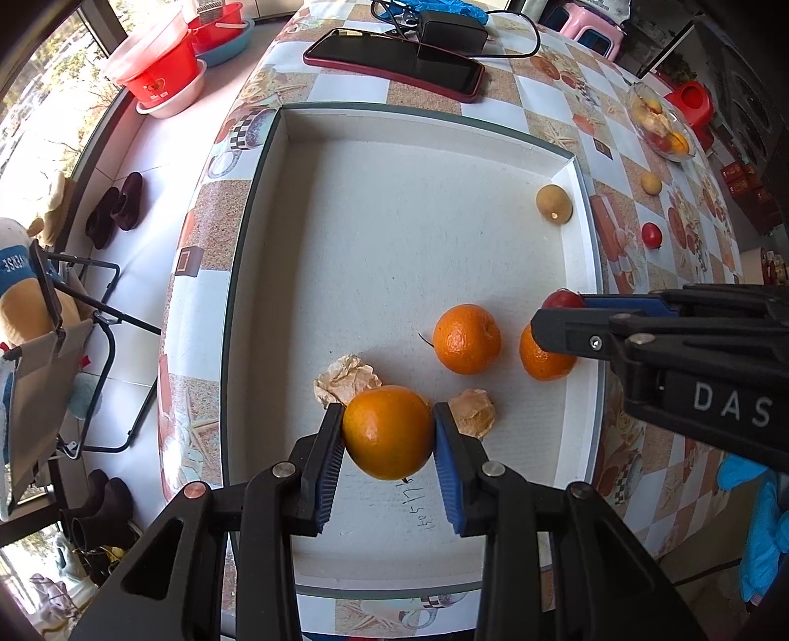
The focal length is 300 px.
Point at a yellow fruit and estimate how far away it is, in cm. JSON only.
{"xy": [387, 423], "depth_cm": 9.4}
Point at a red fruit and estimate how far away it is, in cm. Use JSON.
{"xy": [562, 297], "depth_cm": 11.6}
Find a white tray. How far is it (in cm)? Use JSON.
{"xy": [382, 217], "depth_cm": 16.7}
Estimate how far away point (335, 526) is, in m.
0.148
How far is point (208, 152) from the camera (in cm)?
70.6
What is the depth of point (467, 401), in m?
0.145
